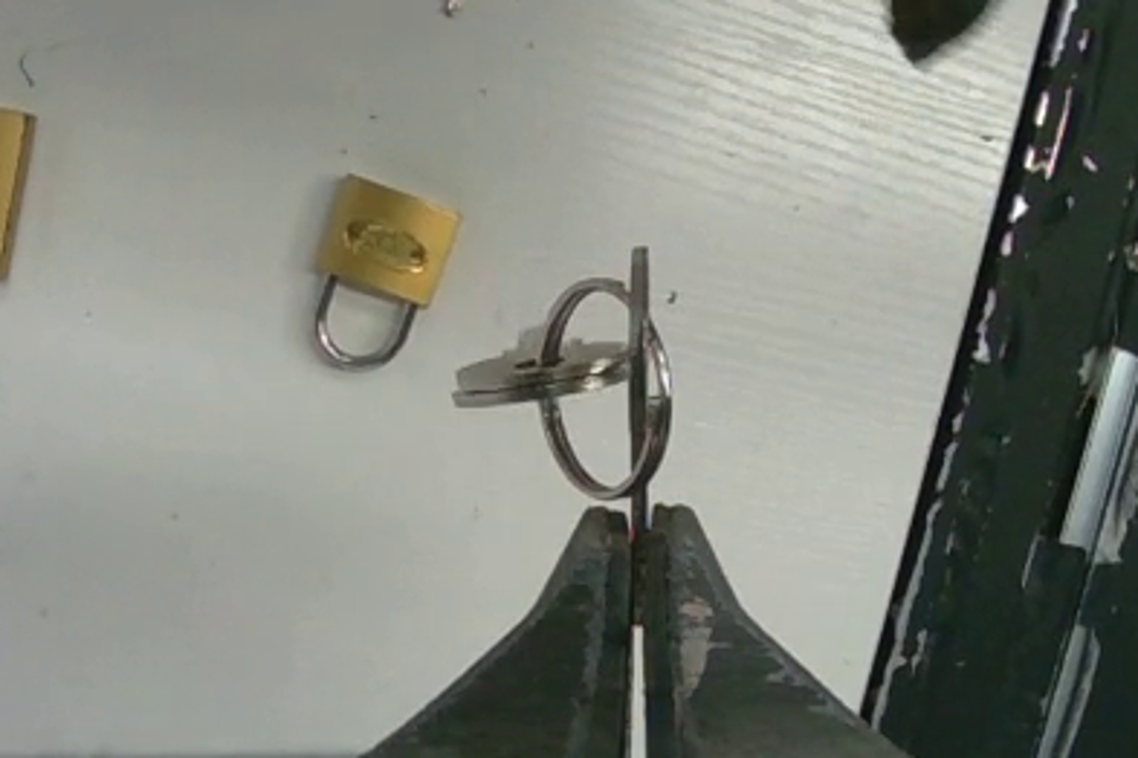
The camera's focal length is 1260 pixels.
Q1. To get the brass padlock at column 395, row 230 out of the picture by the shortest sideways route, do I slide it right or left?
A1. left

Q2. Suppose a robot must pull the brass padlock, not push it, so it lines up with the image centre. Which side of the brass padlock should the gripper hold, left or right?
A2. right

